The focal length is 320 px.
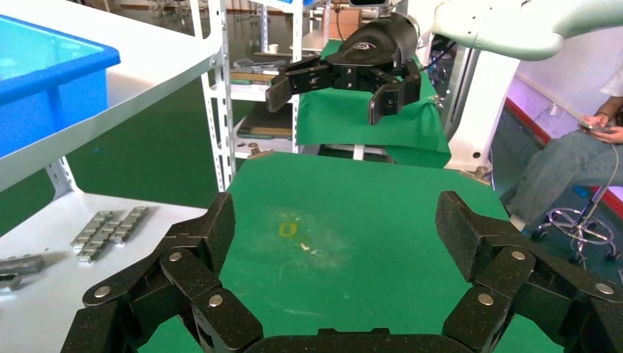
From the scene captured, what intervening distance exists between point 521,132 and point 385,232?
304.8 centimetres

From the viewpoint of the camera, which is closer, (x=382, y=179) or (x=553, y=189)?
(x=382, y=179)

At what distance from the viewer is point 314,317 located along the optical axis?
0.45 metres

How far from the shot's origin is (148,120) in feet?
8.88

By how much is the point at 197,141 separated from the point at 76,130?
225.3 cm

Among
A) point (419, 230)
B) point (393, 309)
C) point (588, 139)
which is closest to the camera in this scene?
point (393, 309)

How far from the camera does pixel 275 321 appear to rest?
1.436ft

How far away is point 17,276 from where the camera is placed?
0.58 metres

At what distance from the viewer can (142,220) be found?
74.9 cm

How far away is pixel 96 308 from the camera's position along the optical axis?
86 mm

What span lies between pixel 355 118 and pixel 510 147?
6.468ft

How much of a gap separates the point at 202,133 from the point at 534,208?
7.420ft

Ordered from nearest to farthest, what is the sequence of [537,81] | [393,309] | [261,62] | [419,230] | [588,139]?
[393,309], [419,230], [588,139], [261,62], [537,81]

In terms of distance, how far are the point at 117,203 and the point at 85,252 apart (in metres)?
0.18

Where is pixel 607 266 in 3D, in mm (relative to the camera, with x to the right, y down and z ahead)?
(1537, 449, 1653)

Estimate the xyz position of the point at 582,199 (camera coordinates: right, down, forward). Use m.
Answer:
(1.774, 0.126, 2.075)

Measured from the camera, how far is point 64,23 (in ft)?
1.79

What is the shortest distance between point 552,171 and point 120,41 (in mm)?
1605

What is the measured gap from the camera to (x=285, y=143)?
1.82 metres

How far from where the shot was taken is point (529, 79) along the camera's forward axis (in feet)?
9.95

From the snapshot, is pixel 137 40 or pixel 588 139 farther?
pixel 588 139

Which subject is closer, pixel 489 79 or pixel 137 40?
pixel 137 40

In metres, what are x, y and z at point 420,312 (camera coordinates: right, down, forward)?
(0.158, 0.193, 0.464)
